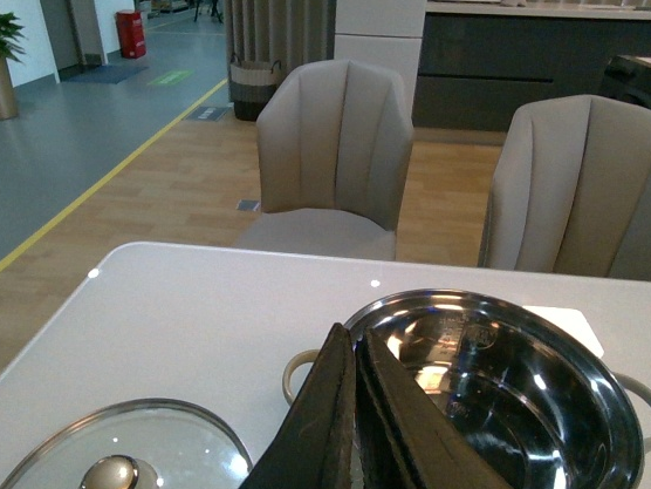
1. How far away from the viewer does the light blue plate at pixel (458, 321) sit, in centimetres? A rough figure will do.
Not in view.
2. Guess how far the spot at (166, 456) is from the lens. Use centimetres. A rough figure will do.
46 cm.
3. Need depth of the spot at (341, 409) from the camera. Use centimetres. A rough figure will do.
7 cm.
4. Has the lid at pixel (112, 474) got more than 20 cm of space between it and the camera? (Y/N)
Y.
